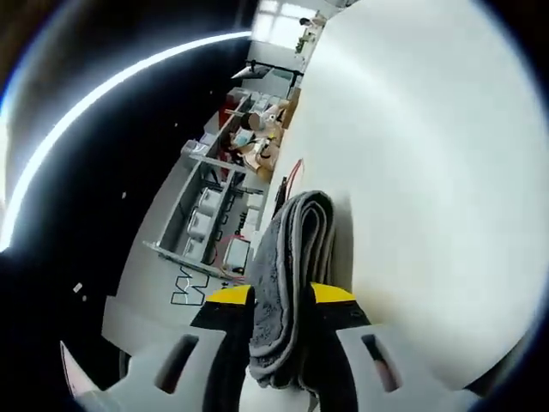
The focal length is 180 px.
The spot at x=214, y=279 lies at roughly 2.35 meters from the camera.
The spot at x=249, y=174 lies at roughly 1.79 meters from the camera.
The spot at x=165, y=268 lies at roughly 2.19 meters from the camera.
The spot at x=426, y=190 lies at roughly 0.07 meters from the camera.
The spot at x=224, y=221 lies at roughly 2.82 meters from the camera.
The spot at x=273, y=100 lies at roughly 4.18 meters from the camera.
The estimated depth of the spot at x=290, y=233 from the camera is 0.14 meters.
